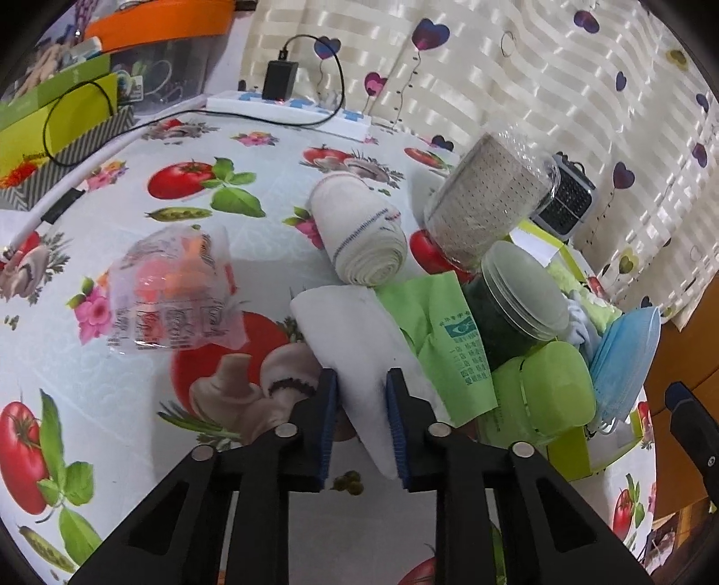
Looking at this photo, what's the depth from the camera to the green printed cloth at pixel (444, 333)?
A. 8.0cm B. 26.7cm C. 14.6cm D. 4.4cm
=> C
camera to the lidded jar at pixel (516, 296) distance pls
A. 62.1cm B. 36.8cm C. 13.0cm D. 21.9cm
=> C
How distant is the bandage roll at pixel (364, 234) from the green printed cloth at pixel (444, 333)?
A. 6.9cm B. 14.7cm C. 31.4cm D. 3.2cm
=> A
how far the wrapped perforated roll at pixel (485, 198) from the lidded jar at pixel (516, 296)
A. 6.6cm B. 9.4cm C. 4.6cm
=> B
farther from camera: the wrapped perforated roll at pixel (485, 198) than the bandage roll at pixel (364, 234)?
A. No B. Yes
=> B
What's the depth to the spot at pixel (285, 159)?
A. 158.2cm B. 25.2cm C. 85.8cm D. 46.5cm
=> B
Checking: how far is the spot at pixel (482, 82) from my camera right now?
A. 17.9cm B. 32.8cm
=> B
